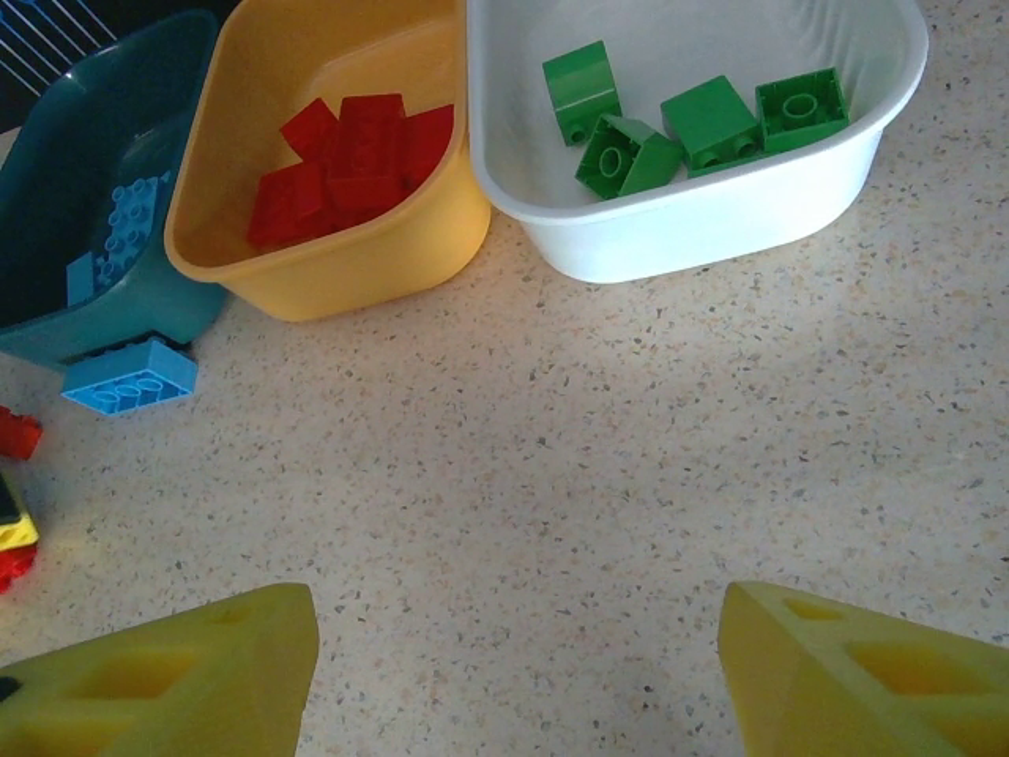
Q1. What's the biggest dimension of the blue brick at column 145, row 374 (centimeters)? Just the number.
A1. 7.1

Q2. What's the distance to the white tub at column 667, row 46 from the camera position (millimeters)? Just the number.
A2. 326

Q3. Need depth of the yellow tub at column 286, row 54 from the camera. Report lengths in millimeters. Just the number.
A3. 409

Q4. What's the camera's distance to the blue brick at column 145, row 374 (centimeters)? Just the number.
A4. 32.9

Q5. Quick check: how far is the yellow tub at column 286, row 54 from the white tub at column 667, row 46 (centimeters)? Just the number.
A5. 25.1

